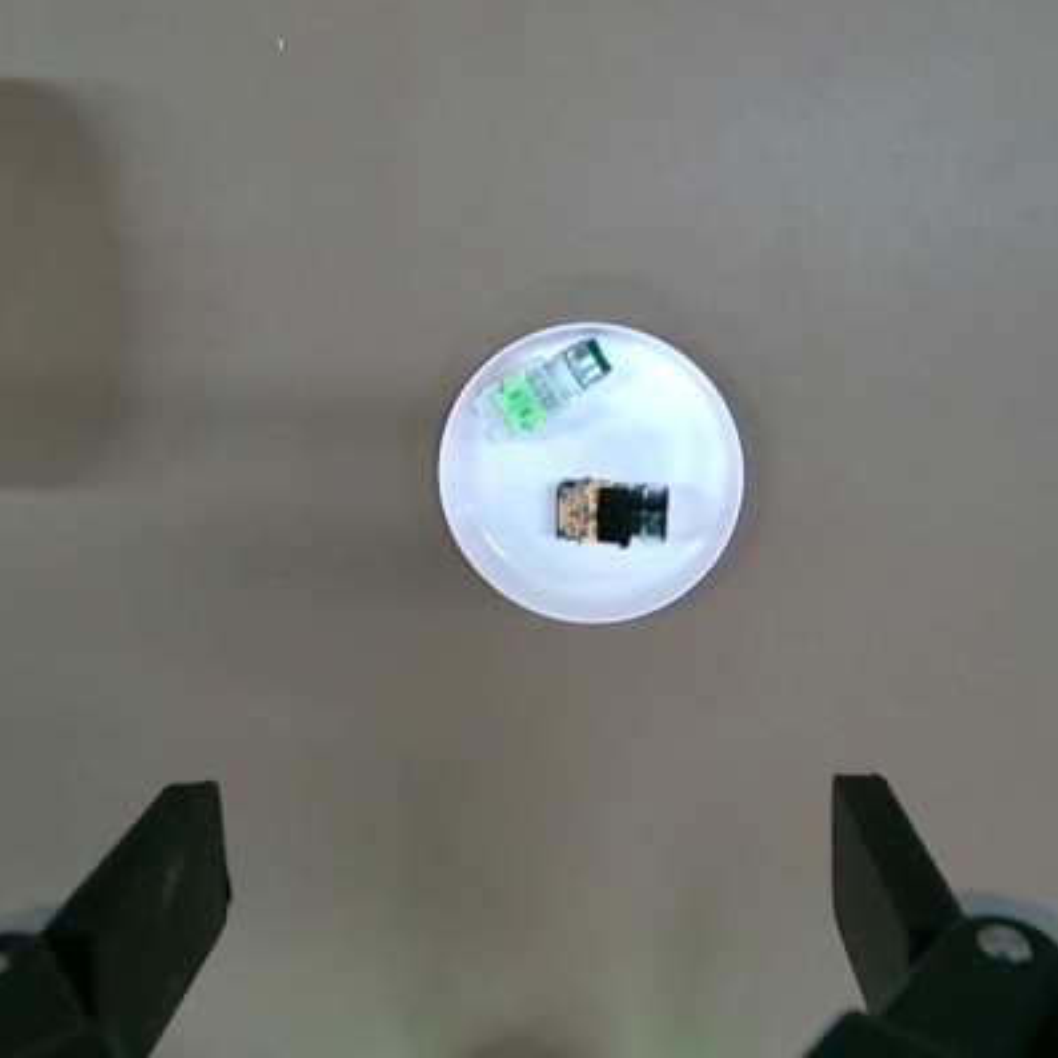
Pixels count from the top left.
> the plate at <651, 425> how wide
I'd say 18.5 centimetres.
